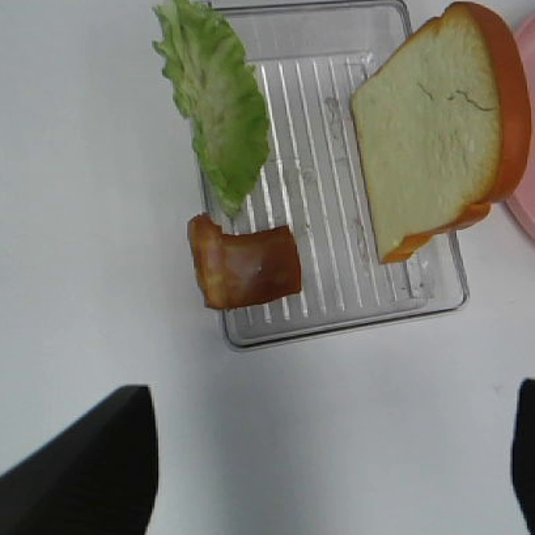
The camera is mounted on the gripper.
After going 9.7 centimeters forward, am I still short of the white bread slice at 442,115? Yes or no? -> yes
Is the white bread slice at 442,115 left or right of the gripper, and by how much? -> 0.056 meters to the right or so.
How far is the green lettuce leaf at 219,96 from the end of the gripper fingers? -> Something like 0.290 meters.
